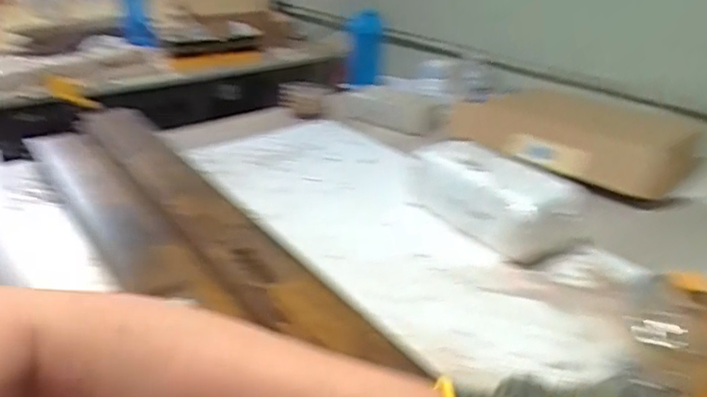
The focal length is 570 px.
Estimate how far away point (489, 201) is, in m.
0.809
